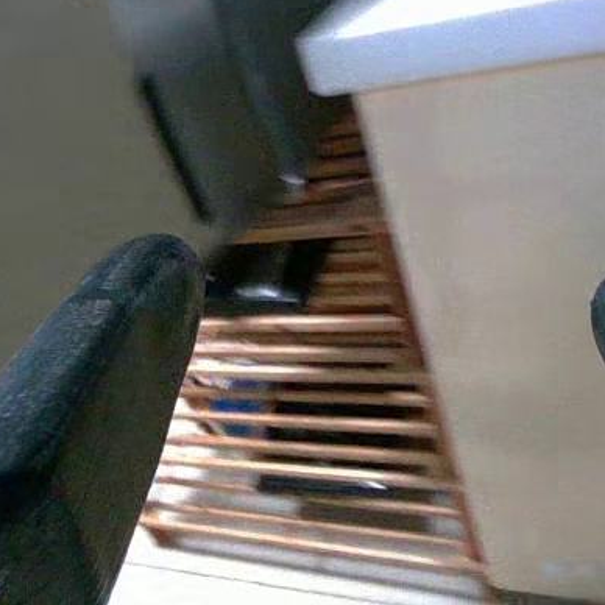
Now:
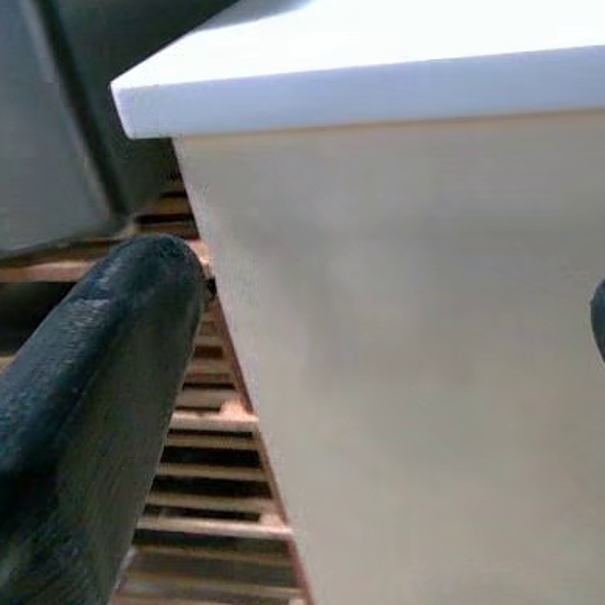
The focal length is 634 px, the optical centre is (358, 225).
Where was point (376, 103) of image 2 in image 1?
[572, 38]
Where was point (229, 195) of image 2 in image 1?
[406, 150]
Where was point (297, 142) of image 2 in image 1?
[479, 89]
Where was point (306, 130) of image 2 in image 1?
[490, 74]
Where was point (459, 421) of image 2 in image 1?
out of view
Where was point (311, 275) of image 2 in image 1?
[490, 228]
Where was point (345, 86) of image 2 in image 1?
[537, 22]
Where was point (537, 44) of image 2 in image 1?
out of view
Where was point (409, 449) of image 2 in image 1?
[591, 406]
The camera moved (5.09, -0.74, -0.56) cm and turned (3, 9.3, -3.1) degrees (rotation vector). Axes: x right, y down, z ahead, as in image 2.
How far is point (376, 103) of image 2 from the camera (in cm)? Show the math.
Same point in image 1: (572, 38)
Lens distortion: small
Corrected for the turn = (572, 38) rotated by (-3, -9.3, 3.1) degrees = (469, 89)
Shift in x = 469 - 376 = 93 px
Pixels from centre = 469 - 358 = 111 px
Depth = (focal length * move right - pixels from centre * move ahead) / shift = (634 * 5.09 - 111 * (-0.56)) / 93 = (3227.06 - (-62.16)) / 93 = 3289.22 / 93 = 35.4 cm
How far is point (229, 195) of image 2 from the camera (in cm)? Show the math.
Same point in image 1: (406, 150)
Lens distortion: small
Corrected for the turn = (406, 150) rotated by (-3, -9.3, 3.1) degrees = (306, 183)
Shift in x = 306 - 229 = 77 px
Pixels from centre = 306 - 358 = -52 px
Depth = (focal length * move right - pixels from centre * move ahead) / shift = (634 * 5.09 - (-52) * (-0.56)) / 77 = (3227.06 - 29.12) / 77 = 3197.94 / 77 = 41.5 cm
